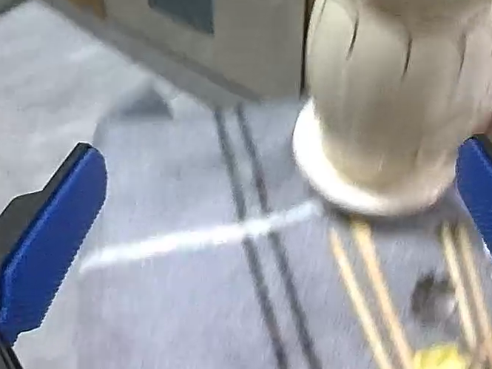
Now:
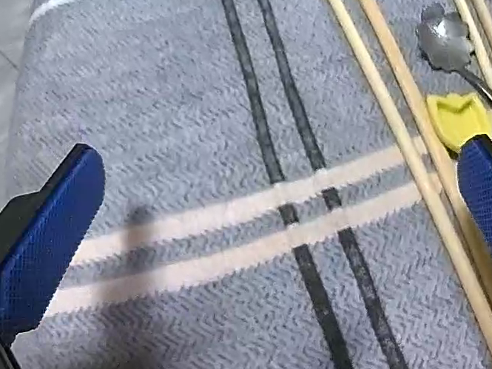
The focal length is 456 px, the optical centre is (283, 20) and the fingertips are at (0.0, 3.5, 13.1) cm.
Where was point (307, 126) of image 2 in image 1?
out of view
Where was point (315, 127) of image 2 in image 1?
out of view
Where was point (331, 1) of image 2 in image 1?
[342, 269]
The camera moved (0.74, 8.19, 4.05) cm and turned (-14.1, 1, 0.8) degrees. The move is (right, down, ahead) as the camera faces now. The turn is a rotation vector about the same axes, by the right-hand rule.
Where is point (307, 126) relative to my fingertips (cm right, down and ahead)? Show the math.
Match in image 1: out of view, so can't triangulate
Depth by eye ≈ 15.6 cm
Right of the camera = (x - centre x) × depth / focal length = (307 - 283) × 15.6 / 456 = 0.8 cm
Down from the camera = (y - centre y) × depth / focal length = (126 - 20) × 15.6 / 456 = 3.6 cm
From the fingertips = (right, down, depth) - fingertips = (0.8, 3.6, 15.6) - (0.0, 3.5, 13.1) = (0.8, 0.1, 2.5) cm
Between the fingers? no
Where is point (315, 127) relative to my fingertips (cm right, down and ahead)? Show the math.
Match in image 1: out of view, so can't triangulate
Depth by eye ≈ 15.6 cm
Right of the camera = (x - centre x) × depth / focal length = (315 - 283) × 15.6 / 456 = 1.1 cm
Down from the camera = (y - centre y) × depth / focal length = (127 - 20) × 15.6 / 456 = 3.7 cm
From the fingertips = (right, down, depth) - fingertips = (1.1, 3.7, 15.6) - (0.0, 3.5, 13.1) = (1.1, 0.2, 2.5) cm
Between the fingers? no
